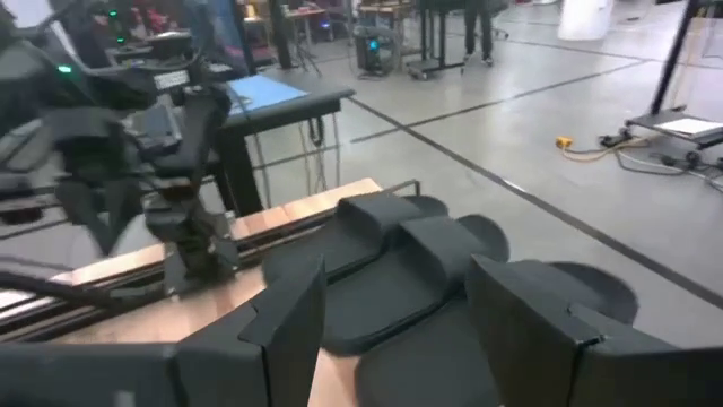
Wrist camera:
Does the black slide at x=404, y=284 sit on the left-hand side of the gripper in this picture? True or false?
false

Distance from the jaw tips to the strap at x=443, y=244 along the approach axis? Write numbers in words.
nine inches

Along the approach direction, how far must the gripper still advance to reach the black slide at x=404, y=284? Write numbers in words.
eight inches

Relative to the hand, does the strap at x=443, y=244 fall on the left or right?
right

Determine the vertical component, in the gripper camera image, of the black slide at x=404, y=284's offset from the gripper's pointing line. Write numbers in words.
six inches down

